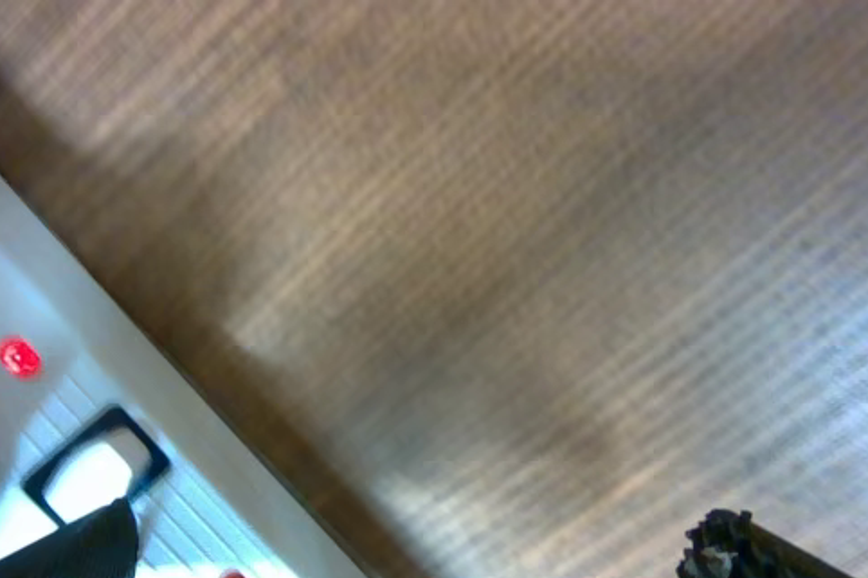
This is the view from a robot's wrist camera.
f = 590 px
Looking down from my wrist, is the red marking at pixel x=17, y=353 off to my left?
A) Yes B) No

A)

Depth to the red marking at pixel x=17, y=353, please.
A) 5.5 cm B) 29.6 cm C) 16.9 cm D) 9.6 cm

D)

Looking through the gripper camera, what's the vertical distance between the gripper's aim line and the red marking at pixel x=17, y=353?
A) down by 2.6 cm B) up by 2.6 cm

B)

